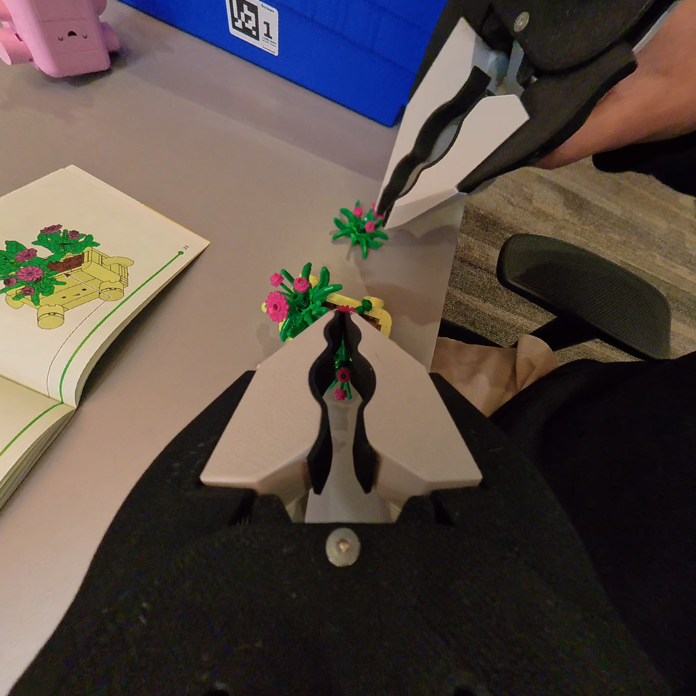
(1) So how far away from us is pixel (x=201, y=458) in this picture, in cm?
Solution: Maybe 6.9 cm.
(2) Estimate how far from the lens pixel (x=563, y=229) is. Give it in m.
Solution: 1.306 m, roughly.
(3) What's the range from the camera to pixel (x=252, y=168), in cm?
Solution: The camera is 23.3 cm from pixel (x=252, y=168).
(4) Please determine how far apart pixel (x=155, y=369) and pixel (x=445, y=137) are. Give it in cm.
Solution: Approximately 23.3 cm.
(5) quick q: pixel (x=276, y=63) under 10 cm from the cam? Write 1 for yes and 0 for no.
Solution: 0
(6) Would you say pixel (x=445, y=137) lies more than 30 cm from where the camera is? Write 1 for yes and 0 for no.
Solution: 0
